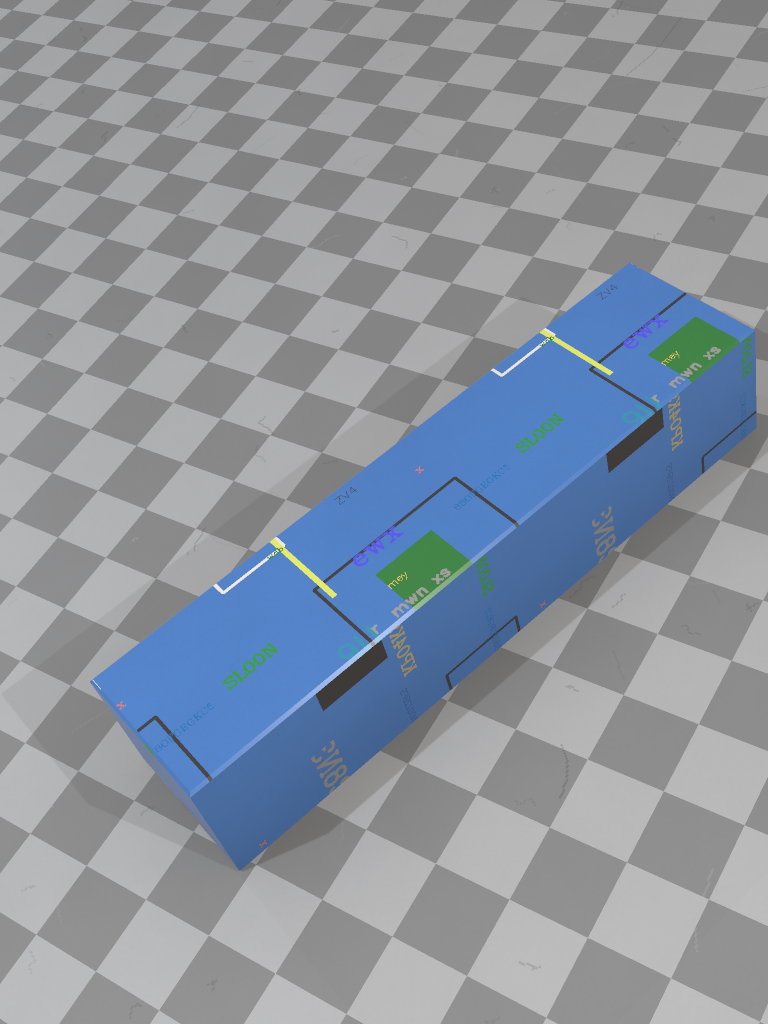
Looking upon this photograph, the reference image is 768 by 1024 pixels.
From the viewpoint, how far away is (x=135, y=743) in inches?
13.48

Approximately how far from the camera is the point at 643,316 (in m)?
0.367

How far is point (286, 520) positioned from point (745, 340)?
0.139m

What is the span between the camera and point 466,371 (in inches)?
16.72

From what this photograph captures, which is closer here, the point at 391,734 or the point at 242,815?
the point at 242,815

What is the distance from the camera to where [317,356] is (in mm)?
444

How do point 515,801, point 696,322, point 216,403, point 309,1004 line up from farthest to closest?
point 216,403, point 696,322, point 515,801, point 309,1004

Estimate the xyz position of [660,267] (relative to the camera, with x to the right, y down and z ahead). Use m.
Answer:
(0.088, -0.078, 0.436)

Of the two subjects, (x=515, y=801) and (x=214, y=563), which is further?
(x=214, y=563)

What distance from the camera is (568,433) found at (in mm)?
347

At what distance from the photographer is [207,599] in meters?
0.337

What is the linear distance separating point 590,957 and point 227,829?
87 mm

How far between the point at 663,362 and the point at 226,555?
0.135 metres

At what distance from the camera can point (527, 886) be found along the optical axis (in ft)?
1.032

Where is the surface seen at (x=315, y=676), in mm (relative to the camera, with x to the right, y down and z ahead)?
(-16, 38, 316)

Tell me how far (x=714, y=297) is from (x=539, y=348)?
0.084 metres

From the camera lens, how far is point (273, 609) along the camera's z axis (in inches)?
13.03
